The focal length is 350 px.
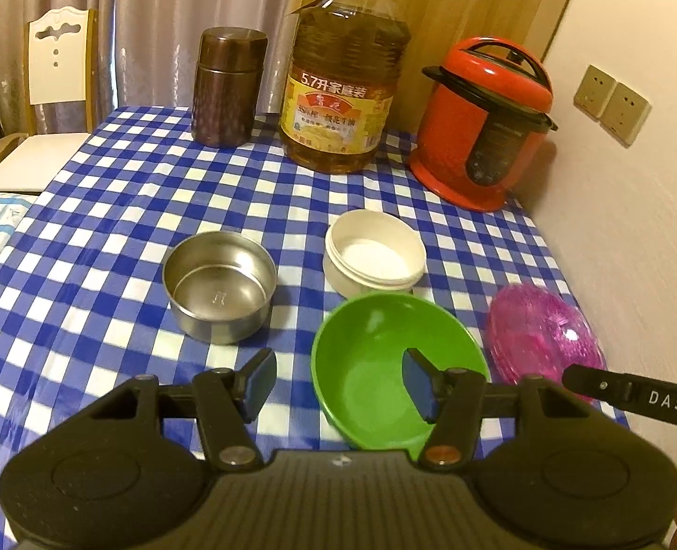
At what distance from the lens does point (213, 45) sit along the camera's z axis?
0.42 m

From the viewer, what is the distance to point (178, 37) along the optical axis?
1117 mm

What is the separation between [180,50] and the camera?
1.17 metres

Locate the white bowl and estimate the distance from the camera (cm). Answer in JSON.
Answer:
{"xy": [373, 253], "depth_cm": 45.3}

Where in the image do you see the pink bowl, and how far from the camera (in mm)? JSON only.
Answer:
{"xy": [545, 339], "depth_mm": 402}

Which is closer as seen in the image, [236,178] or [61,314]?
[61,314]

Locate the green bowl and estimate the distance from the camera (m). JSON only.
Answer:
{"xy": [373, 376], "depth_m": 0.314}

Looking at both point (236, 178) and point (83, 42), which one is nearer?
point (236, 178)

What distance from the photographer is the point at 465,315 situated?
418mm

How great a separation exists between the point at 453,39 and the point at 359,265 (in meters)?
0.50

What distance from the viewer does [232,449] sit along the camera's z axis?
6.2cm

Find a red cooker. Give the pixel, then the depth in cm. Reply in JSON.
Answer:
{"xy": [484, 122], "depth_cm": 45.5}

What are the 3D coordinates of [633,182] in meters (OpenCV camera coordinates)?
(0.455, -0.140, 0.382)

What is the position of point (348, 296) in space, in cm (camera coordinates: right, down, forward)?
(1.1, 2.4, 39.0)

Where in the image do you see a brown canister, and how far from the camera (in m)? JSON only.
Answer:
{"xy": [230, 87], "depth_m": 0.476}

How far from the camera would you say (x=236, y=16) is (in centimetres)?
109.1

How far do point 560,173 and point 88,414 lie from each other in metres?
0.72

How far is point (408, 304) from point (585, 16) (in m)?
0.69

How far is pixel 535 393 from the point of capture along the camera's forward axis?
0.266ft

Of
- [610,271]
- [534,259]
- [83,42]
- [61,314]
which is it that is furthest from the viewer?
[83,42]

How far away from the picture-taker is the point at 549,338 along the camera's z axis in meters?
0.40

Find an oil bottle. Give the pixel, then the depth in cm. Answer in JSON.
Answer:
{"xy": [345, 94], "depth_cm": 44.5}

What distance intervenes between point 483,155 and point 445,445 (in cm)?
52.3
